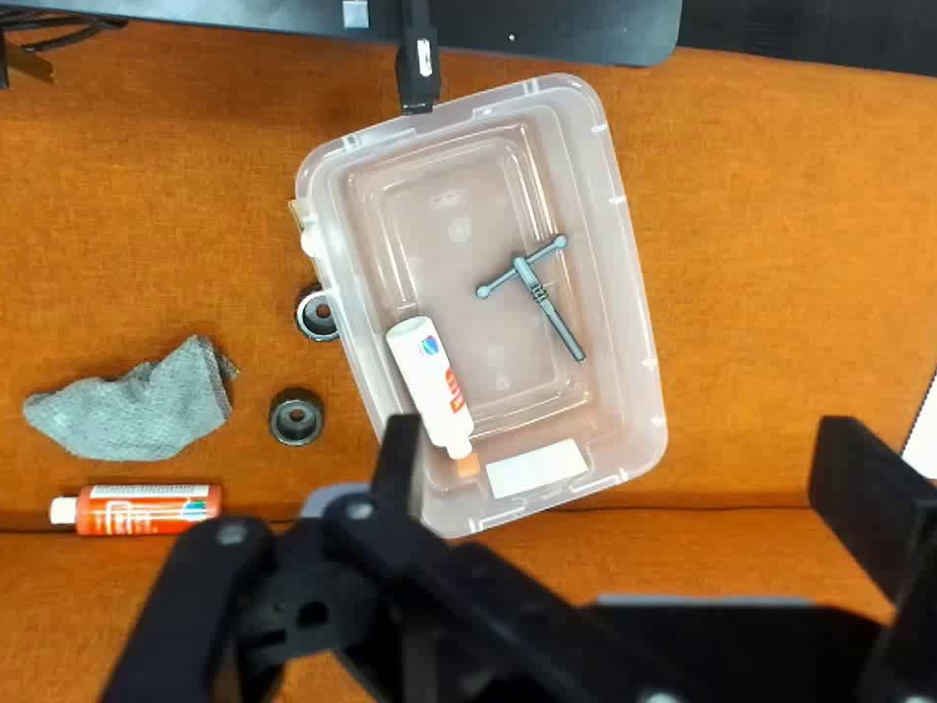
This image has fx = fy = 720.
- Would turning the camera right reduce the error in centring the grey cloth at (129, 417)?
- no
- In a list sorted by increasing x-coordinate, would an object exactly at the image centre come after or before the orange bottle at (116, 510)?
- after
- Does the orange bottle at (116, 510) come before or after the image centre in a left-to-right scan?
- before
